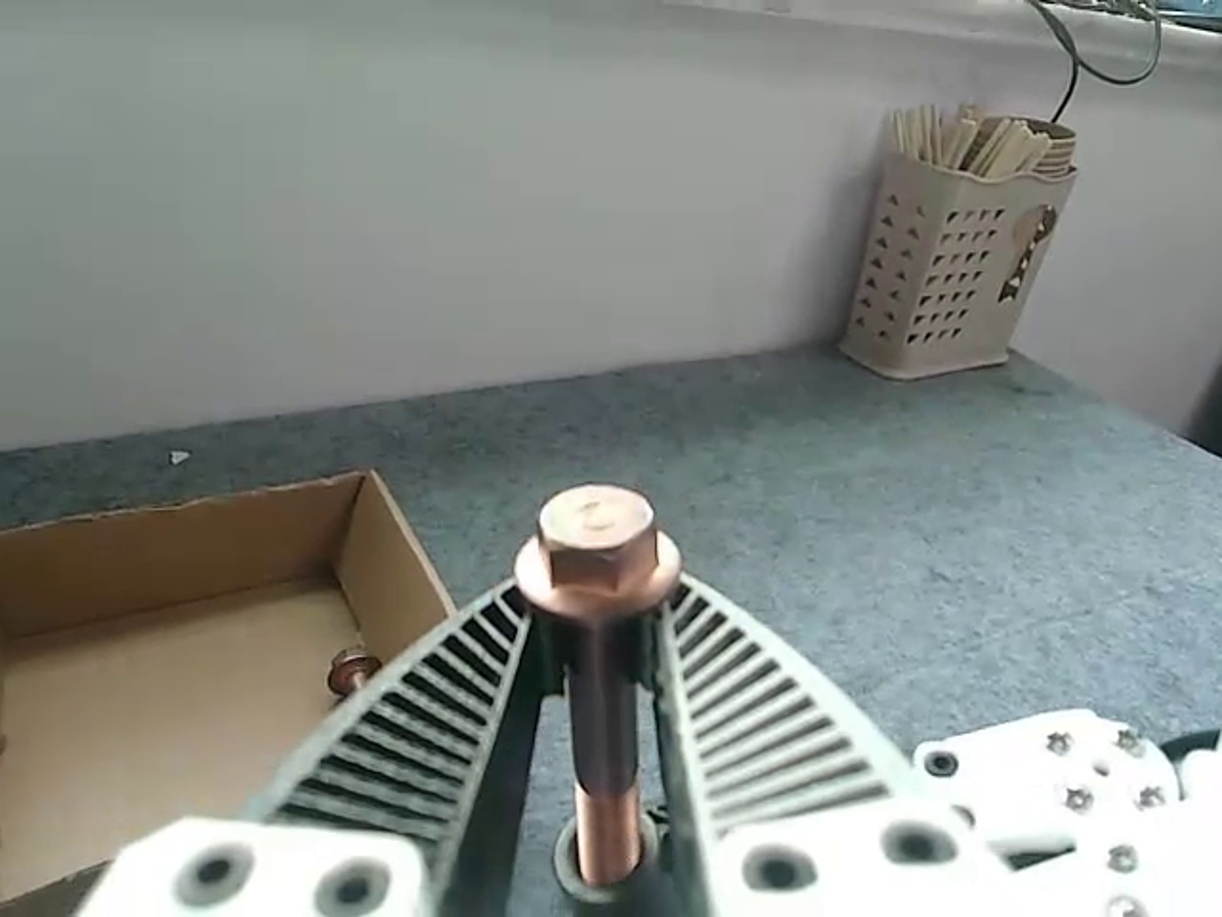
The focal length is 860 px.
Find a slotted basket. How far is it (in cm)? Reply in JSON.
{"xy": [965, 237], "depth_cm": 61.2}
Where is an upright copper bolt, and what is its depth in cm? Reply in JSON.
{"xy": [606, 767], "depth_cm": 12.8}
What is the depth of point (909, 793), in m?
0.081
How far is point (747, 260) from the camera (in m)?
0.625
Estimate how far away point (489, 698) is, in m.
0.102
